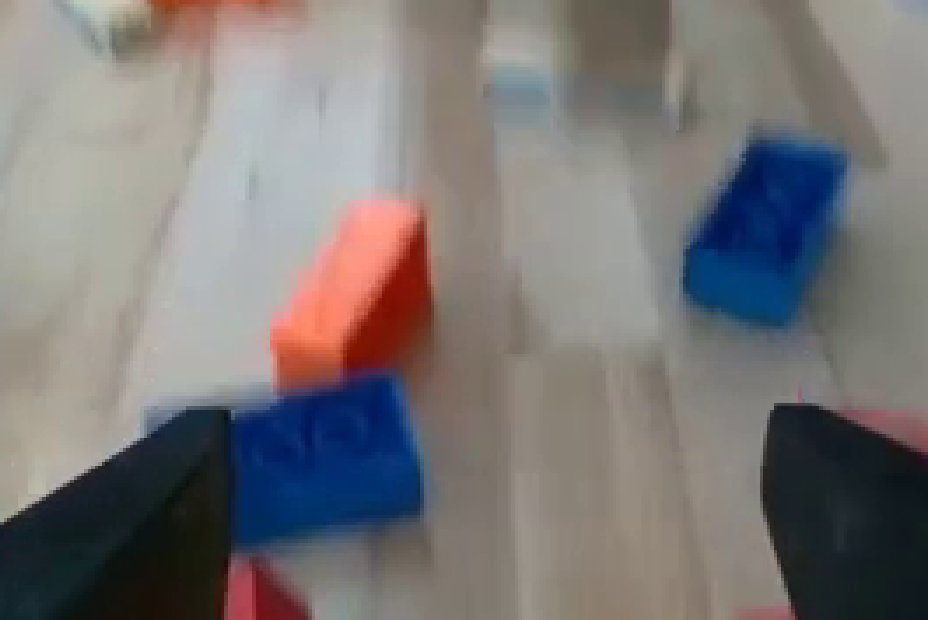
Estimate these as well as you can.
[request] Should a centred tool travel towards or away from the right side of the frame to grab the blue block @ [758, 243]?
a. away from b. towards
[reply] b
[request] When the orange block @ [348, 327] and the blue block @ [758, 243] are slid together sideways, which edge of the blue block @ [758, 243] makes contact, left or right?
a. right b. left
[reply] b
